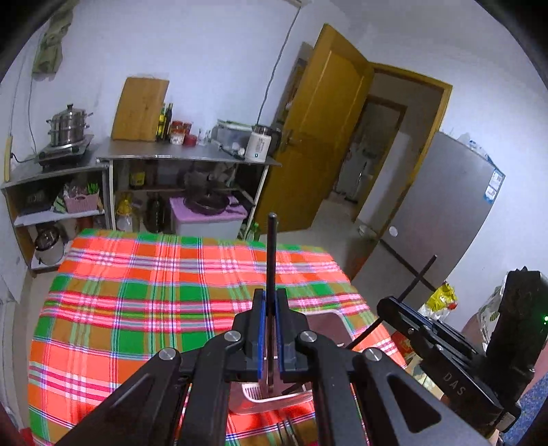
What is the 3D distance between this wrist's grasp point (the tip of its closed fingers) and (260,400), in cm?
14.3

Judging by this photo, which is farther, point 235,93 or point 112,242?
point 235,93

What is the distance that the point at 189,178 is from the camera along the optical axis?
1.42 m

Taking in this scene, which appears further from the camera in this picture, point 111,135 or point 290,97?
point 290,97

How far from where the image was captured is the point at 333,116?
152.7 cm

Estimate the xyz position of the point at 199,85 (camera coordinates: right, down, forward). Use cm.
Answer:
(-51.1, -108.8, 112.6)

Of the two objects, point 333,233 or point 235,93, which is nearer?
point 235,93

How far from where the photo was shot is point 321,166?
1.85 m

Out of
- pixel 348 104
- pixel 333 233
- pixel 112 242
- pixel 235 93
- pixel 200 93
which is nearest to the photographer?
pixel 112 242

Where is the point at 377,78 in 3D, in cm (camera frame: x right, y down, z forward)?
(167.6, -256.1, 227.2)

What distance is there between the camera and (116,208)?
115.4cm

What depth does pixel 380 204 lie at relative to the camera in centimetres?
273.1

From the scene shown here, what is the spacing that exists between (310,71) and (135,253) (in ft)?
5.11

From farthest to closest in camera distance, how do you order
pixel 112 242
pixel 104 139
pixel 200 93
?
pixel 200 93, pixel 104 139, pixel 112 242

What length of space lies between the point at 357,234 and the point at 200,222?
7.104 feet

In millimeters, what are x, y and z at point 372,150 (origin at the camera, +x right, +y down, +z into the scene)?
(1884, -1680, 3376)

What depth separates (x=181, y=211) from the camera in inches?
51.16

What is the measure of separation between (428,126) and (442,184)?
196.3cm

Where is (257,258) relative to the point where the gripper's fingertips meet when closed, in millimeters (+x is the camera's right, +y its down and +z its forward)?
(-36, 14, 416)

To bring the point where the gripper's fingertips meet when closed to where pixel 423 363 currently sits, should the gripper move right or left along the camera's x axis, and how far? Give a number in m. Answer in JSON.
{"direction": "right", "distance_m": 0.100}

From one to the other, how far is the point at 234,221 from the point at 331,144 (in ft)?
3.70

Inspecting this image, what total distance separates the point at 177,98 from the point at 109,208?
0.86 meters

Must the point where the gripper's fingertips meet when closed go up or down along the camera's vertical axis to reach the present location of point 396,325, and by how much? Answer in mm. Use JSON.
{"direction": "down", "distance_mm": 32}

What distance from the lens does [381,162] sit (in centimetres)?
261.2

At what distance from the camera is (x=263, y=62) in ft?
4.01

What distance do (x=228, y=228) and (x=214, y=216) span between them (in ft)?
0.48

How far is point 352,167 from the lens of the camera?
3.54 meters
